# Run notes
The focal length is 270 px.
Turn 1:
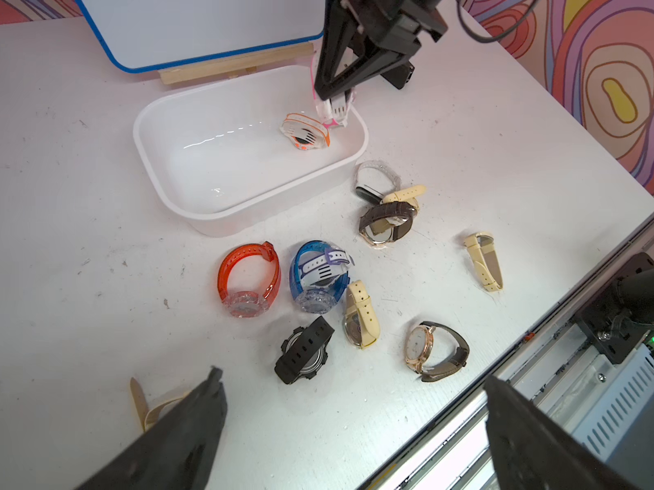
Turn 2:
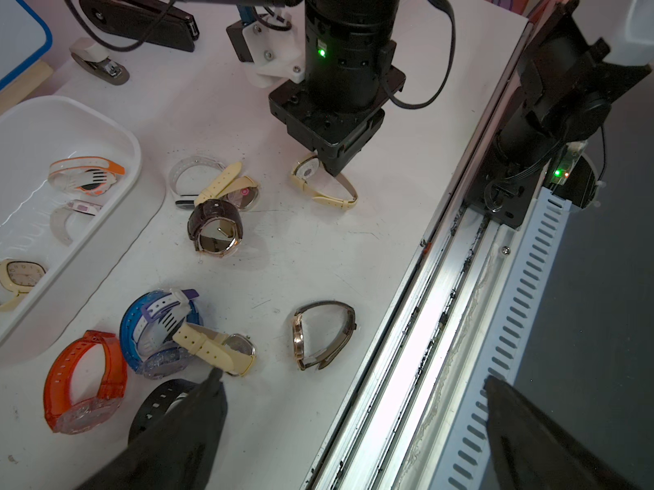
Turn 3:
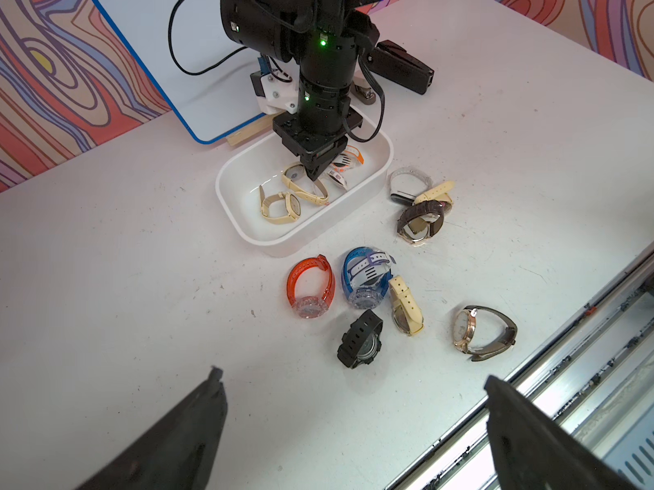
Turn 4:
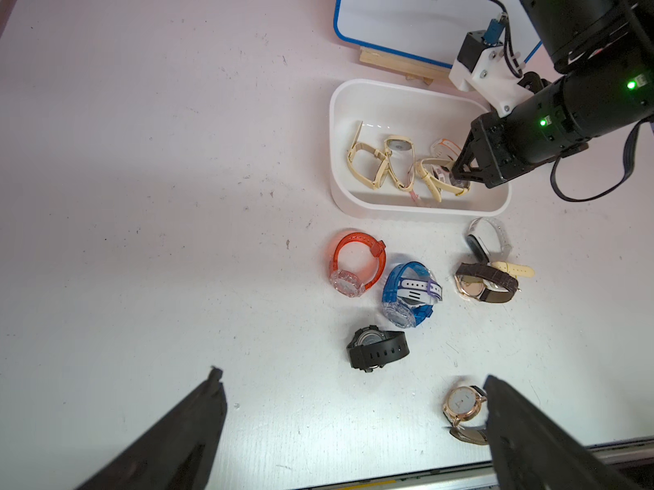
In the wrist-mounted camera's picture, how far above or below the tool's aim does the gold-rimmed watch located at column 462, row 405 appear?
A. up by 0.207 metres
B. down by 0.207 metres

B. down by 0.207 metres

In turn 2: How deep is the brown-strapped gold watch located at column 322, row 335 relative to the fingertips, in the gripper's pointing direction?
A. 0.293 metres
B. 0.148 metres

B. 0.148 metres

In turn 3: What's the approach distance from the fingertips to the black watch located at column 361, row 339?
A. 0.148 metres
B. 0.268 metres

A. 0.148 metres

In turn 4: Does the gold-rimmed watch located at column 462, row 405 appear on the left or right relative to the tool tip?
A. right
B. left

A. right

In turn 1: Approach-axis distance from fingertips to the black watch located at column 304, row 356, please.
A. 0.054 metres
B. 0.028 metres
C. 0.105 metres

C. 0.105 metres

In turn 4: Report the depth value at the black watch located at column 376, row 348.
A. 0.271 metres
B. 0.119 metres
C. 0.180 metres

A. 0.271 metres

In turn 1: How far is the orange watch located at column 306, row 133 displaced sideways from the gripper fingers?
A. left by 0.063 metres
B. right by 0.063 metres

A. left by 0.063 metres

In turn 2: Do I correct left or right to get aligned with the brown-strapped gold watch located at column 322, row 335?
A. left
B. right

A. left

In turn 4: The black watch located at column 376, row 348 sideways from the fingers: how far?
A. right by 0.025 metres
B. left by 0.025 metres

A. right by 0.025 metres

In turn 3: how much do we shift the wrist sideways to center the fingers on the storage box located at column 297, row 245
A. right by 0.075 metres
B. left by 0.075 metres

B. left by 0.075 metres

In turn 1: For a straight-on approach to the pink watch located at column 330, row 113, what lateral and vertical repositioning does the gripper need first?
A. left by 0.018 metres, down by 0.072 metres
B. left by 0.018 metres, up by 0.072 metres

B. left by 0.018 metres, up by 0.072 metres

